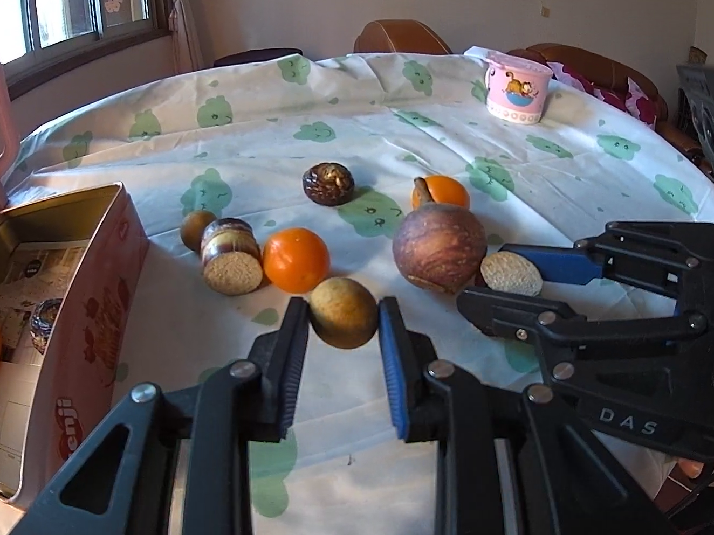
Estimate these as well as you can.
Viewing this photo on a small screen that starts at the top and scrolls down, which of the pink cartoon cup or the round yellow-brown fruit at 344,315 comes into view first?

the pink cartoon cup

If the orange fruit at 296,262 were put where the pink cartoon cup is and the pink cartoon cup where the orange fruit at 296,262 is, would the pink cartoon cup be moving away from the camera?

no

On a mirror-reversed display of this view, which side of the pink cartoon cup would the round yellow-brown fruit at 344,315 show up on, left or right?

right

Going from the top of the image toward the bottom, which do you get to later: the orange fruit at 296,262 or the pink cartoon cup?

the orange fruit

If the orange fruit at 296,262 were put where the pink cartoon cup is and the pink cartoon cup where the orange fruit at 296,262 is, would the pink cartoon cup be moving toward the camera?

yes

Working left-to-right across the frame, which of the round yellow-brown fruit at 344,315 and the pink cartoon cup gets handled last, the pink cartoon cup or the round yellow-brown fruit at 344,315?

the pink cartoon cup

